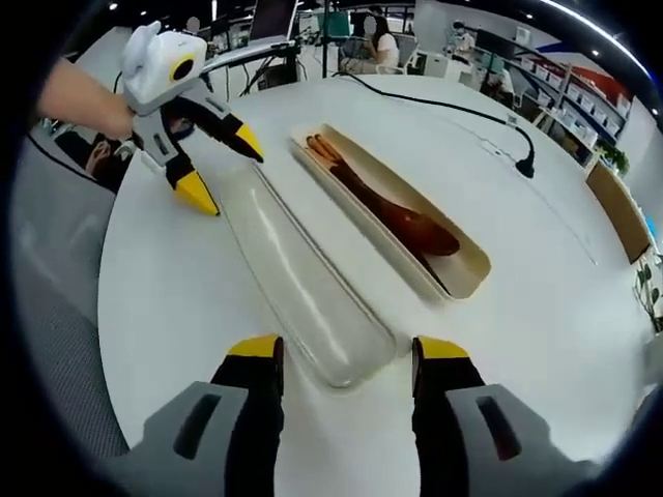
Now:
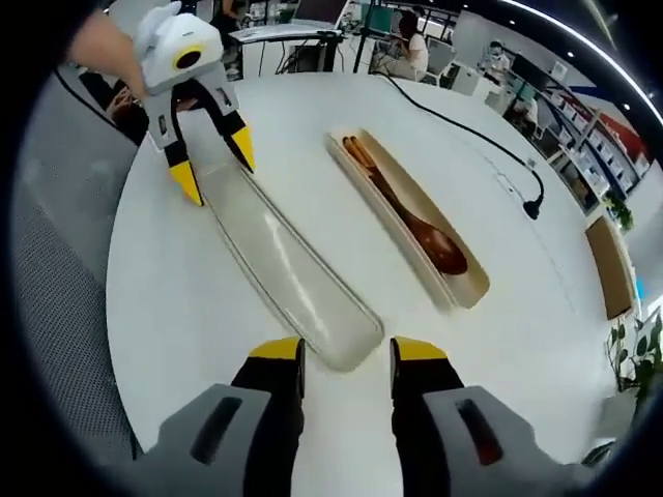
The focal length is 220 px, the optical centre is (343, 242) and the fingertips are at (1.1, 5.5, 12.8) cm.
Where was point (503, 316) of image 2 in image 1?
[511, 297]
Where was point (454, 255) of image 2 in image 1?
[438, 236]
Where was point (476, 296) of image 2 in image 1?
[474, 282]
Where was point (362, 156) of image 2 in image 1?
[326, 152]
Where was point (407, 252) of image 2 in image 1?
[381, 244]
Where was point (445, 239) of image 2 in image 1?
[425, 221]
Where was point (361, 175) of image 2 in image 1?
[324, 170]
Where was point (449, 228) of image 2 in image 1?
[430, 207]
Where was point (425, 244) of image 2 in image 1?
[402, 231]
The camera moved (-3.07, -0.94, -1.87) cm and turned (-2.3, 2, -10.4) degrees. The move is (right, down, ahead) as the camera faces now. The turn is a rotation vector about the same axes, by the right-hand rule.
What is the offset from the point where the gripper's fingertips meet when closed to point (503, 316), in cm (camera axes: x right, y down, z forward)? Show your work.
Match in image 1: (511, 297)
Lens distortion: too large to triangulate
Estimated depth ≈ 17.7 cm
Right of the camera ≈ 17.1 cm
Down from the camera ≈ 7.9 cm
Offset = (right, down, depth) - fingertips = (17.1, 7.9, 17.7) - (1.1, 5.5, 12.8) = (16.0, 2.4, 4.9) cm
Between the fingers? no
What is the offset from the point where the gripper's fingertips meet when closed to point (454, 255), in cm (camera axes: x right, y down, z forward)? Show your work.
Match in image 1: (438, 236)
Lens distortion: too large to triangulate
Estimated depth ≈ 17.3 cm
Right of the camera ≈ 9.6 cm
Down from the camera ≈ 1.1 cm
Offset = (right, down, depth) - fingertips = (9.6, 1.1, 17.3) - (1.1, 5.5, 12.8) = (8.5, -4.4, 4.5) cm
Between the fingers? no
